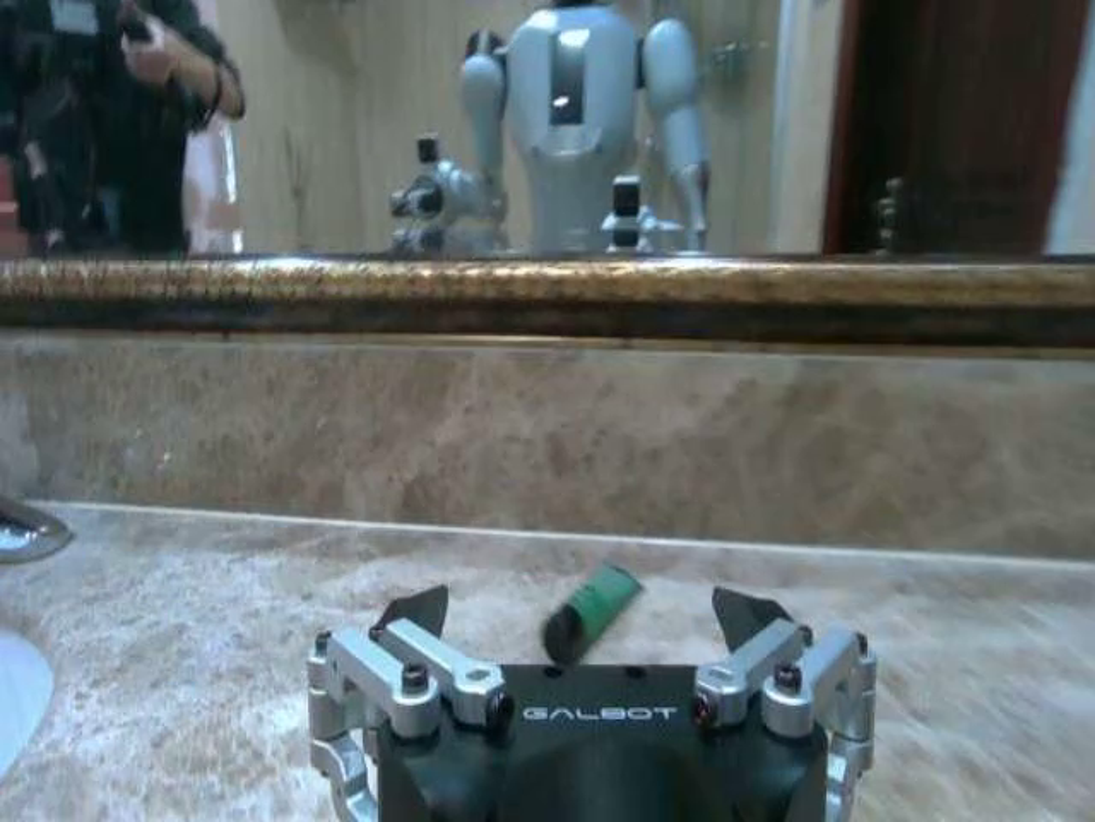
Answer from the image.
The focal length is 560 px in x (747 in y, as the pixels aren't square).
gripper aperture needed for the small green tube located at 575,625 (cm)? ~3.0 cm
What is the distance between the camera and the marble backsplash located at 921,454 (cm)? ~42.7 cm
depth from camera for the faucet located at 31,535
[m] ~0.459 m
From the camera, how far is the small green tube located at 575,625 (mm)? ~351 mm
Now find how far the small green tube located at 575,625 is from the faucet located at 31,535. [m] ~0.460 m
